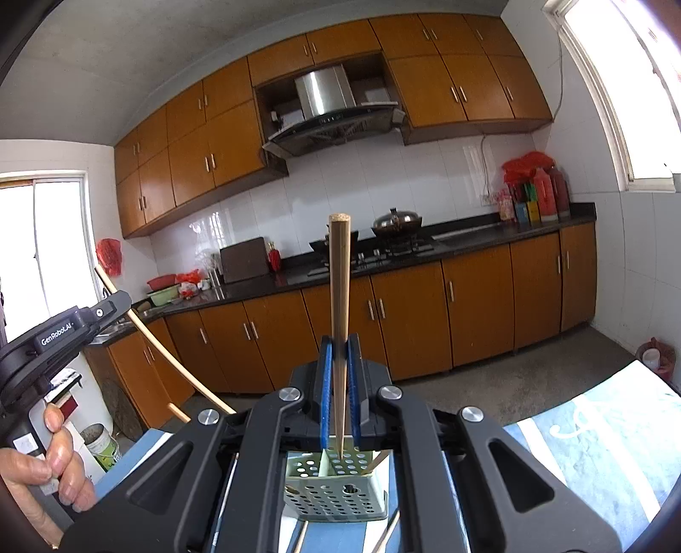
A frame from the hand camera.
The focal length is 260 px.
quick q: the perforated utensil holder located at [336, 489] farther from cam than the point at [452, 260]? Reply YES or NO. NO
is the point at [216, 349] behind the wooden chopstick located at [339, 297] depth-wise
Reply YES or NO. YES
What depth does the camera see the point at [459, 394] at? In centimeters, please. About 121.5cm.
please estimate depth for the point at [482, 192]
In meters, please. Roughly 1.647m.
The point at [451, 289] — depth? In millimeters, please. The camera is 1283mm from the point at [451, 289].
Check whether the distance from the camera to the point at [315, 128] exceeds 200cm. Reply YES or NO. NO
